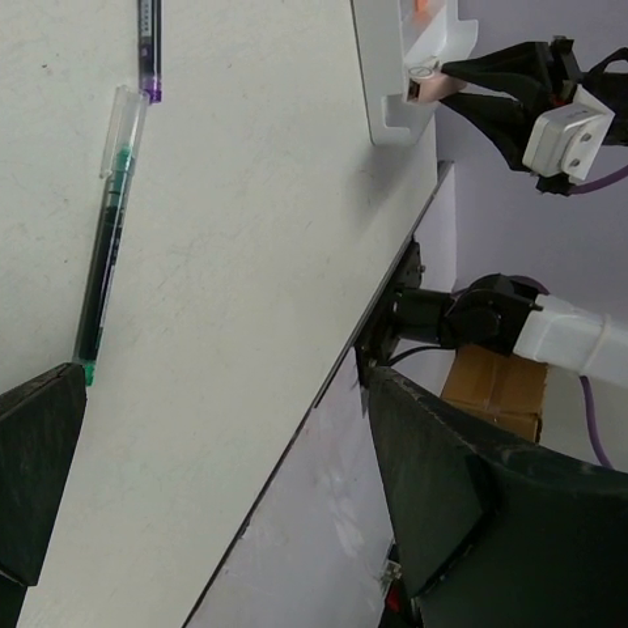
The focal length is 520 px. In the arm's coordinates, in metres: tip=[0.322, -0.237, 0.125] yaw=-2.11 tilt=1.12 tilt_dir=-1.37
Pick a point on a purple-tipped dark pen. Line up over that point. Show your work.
Purple-tipped dark pen: at (155, 49)
Where the gripper would land: (3, 325)
Error right in the picture ~ 0.084 m
Error up in the picture ~ 0.120 m
Picture right, in the arm's axes = (cos(yaw), sin(yaw)) = (cos(-2.11), sin(-2.11)) = (-0.513, -0.858)
Picture up, in the arm's axes = (-sin(yaw), cos(yaw)) = (0.858, -0.513)
Move = error right * picture right + error up * picture up = 0.084 * (-0.513, -0.858) + 0.120 * (0.858, -0.513) = (0.060, -0.134) m
New position = tip + move = (0.322, -0.237) + (0.060, -0.134) = (0.382, -0.371) m
Distance to move = sqrt(0.060**2 + (-0.134)**2) = 0.147 m
Lined up before moving (within 0.02 m)? 0.147 >= 0.02, so no
